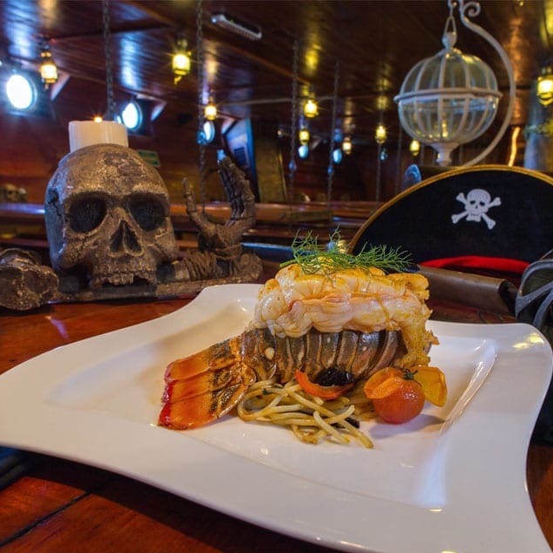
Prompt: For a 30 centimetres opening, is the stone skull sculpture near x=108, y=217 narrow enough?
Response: yes

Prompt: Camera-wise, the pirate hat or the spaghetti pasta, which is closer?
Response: the spaghetti pasta

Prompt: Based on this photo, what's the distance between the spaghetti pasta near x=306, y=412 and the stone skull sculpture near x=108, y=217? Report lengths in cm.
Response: 39.8 centimetres

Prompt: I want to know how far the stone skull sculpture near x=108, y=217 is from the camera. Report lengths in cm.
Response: 72.2 centimetres

